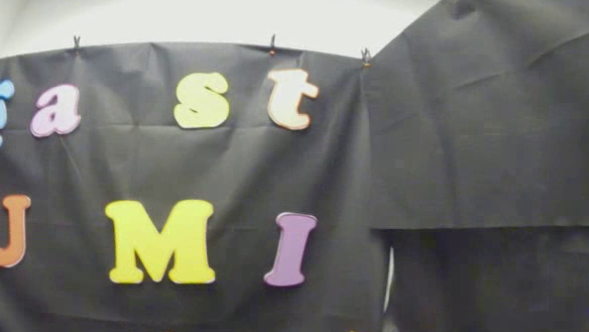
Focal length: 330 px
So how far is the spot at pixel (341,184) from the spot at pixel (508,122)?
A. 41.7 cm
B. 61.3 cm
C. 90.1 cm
B
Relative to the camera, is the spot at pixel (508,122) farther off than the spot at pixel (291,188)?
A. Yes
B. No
B
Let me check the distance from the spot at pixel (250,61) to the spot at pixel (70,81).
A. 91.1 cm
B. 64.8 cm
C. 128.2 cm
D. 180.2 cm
B
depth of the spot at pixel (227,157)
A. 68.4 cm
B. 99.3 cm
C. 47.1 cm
B
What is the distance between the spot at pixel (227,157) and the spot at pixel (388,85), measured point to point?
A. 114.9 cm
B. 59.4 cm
B
